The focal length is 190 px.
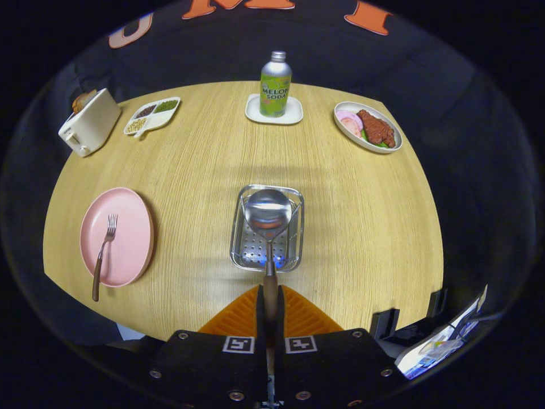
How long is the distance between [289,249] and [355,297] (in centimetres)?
15.0

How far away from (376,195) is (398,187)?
7.3cm

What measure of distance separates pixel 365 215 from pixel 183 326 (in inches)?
15.40

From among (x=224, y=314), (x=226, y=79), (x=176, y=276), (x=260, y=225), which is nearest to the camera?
(x=224, y=314)

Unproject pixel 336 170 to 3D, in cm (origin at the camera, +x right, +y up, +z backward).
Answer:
(12.5, 7.6, -34.3)

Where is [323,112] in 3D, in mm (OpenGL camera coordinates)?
(134, 278, -419)

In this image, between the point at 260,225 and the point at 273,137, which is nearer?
the point at 260,225

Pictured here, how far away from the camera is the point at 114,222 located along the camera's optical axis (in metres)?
0.266

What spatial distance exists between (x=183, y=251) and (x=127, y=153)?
1.087ft

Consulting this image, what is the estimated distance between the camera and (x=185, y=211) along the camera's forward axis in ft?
0.982

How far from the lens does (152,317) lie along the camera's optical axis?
0.707 feet

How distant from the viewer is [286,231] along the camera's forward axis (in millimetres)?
287

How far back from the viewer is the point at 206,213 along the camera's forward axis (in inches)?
11.80

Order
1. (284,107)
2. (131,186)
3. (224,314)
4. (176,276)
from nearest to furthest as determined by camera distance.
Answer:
(224,314), (176,276), (131,186), (284,107)

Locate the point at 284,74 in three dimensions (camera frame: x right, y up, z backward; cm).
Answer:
(2.4, 28.5, -27.0)

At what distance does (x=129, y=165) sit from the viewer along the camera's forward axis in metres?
0.330

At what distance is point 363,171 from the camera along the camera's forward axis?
0.346 m

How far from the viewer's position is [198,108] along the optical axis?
413 millimetres

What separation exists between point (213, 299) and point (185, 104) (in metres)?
0.554

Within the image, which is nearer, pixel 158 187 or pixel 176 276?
pixel 176 276

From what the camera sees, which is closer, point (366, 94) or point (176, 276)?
point (176, 276)

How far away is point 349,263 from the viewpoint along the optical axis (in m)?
0.274

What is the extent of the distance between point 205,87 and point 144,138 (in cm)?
29.4
